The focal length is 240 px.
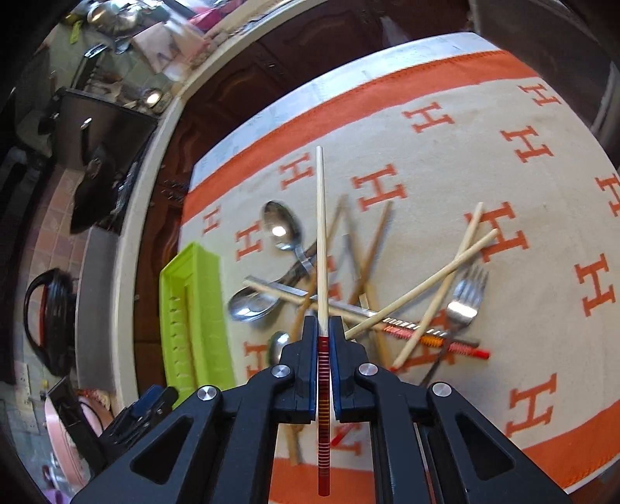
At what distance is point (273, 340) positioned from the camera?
233 mm

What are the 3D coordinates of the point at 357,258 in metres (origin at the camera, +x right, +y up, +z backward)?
(0.032, 0.007, -0.210)

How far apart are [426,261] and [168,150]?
73.3cm

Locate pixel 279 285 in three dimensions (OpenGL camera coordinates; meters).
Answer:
(-0.041, -0.020, -0.233)

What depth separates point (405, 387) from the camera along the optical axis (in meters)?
0.07

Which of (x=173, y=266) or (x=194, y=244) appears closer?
(x=194, y=244)

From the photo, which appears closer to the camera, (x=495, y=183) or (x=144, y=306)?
(x=495, y=183)

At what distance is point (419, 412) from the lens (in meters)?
0.06

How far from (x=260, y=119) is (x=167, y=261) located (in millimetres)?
386

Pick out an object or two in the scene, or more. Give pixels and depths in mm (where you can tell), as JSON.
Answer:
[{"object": "fork", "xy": [467, 302], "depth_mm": 152}, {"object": "beige cloth", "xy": [484, 163], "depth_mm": 163}, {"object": "red striped handle", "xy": [324, 413]}, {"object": "tray", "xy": [194, 310]}]

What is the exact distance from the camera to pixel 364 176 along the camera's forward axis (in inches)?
8.88

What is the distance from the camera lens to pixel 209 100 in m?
0.65

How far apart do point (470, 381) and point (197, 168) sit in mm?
604

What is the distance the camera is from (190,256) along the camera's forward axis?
306mm

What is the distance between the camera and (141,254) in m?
0.42

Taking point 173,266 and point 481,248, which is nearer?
point 481,248

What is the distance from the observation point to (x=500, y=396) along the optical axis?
120 mm

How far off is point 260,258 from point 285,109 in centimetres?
26.8
